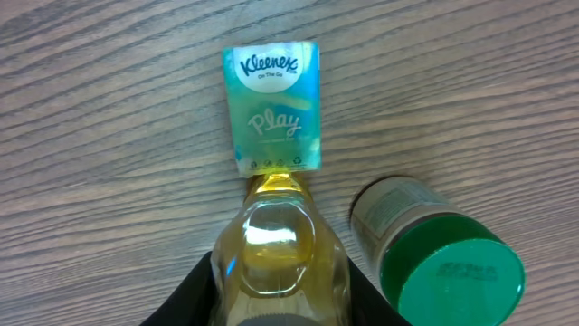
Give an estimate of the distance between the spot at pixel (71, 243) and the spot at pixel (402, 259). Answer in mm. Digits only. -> 219
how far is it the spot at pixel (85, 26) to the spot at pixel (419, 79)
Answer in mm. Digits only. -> 207
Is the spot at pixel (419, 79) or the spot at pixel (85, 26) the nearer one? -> spot at pixel (85, 26)
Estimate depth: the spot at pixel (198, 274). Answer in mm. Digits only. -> 76
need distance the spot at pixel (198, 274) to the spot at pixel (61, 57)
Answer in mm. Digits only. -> 170
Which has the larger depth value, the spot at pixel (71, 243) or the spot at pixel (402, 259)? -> spot at pixel (71, 243)
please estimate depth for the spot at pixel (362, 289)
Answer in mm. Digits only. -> 69
